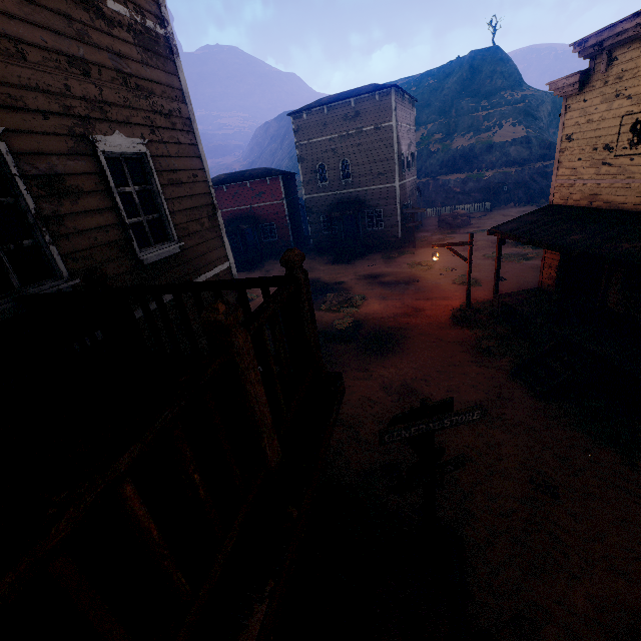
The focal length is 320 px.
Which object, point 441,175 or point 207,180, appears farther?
point 441,175

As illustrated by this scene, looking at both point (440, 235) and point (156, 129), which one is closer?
point (156, 129)

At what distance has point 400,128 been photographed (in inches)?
935

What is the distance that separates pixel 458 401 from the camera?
9.28 meters

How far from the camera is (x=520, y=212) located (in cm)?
3225

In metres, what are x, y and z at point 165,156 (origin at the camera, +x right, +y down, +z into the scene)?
(-2.58, -2.73, 5.34)

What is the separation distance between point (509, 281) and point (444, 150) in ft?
114

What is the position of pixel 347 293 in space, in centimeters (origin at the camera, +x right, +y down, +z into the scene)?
(148, -148, 1791)

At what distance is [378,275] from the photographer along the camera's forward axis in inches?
824

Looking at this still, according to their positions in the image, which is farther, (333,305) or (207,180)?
(333,305)

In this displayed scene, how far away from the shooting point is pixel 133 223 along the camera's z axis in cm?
2761

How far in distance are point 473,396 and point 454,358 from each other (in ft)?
6.95

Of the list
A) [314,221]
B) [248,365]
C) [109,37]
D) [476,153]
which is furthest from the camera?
[476,153]

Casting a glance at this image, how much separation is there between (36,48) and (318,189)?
24667 millimetres

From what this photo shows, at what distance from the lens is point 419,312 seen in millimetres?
15000

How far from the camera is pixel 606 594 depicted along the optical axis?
16.2 feet

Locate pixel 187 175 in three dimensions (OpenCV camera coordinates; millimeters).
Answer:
(-2421, -2641, 5848)

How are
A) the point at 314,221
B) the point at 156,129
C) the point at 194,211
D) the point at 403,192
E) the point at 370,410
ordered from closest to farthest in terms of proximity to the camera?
the point at 156,129, the point at 194,211, the point at 370,410, the point at 403,192, the point at 314,221

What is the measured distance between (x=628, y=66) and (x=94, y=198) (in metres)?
13.0

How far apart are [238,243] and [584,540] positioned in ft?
96.4

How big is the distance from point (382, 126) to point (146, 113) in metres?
21.9

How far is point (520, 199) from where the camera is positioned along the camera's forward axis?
1382 inches

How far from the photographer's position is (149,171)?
5.00m
